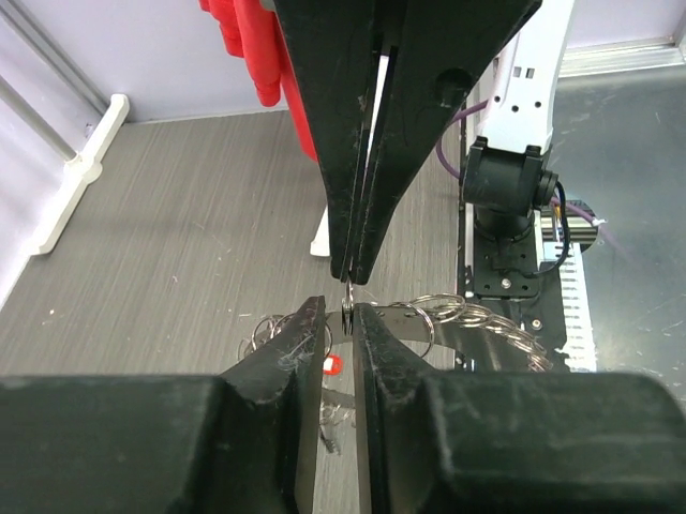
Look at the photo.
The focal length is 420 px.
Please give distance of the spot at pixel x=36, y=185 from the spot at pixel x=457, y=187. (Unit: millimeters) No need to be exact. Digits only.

722

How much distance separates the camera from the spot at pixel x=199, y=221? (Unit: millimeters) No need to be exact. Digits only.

648

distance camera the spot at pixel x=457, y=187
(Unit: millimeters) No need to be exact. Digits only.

562

